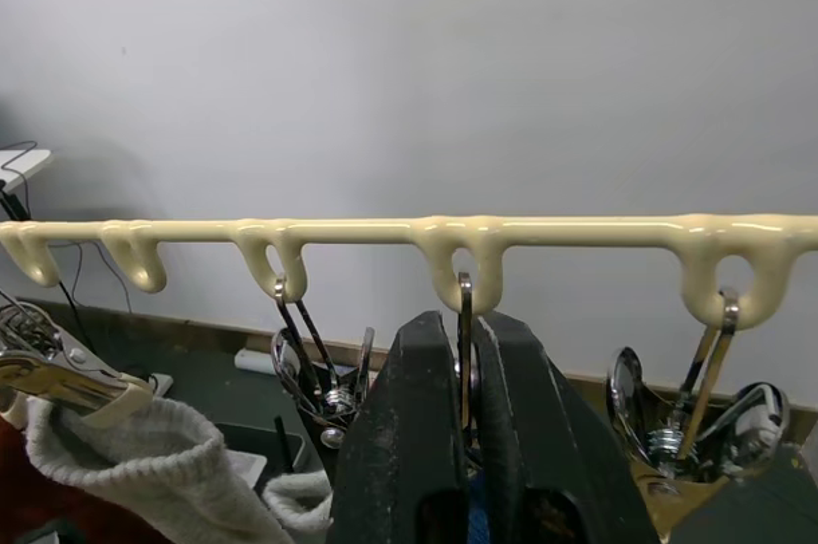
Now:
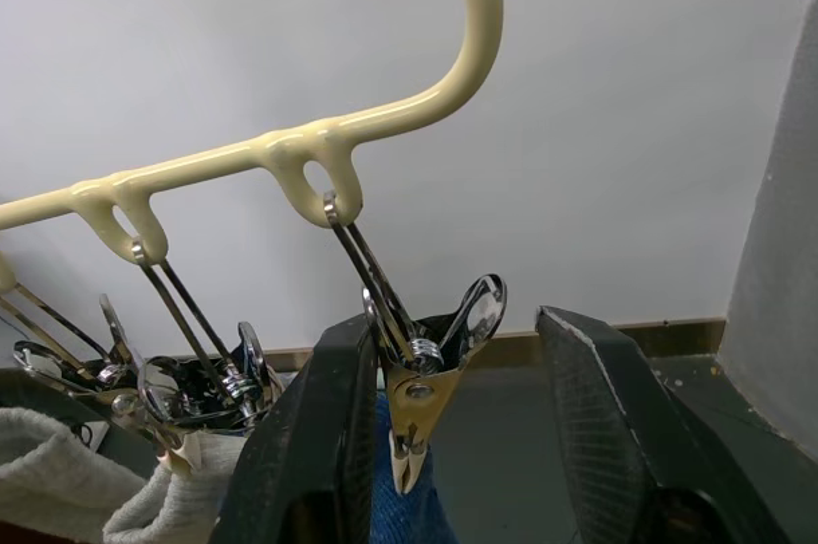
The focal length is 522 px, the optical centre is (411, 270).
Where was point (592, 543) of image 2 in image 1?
on the gripper
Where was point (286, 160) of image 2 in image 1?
moved
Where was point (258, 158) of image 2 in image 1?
moved
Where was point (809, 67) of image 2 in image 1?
out of view
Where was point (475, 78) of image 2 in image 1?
moved
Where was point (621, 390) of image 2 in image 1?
on the gripper
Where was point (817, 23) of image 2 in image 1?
out of view
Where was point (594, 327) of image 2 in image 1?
on the gripper
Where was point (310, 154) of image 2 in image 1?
moved
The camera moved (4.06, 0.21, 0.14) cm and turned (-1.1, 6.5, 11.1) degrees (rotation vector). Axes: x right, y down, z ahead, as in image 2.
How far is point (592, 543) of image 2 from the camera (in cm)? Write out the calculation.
Same point in image 1: it moves with the camera, so can't triangulate
Depth ≈ 7.6 cm
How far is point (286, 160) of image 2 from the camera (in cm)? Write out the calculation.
Same point in image 1: it moved, so can't triangulate
Depth ≈ 9.4 cm
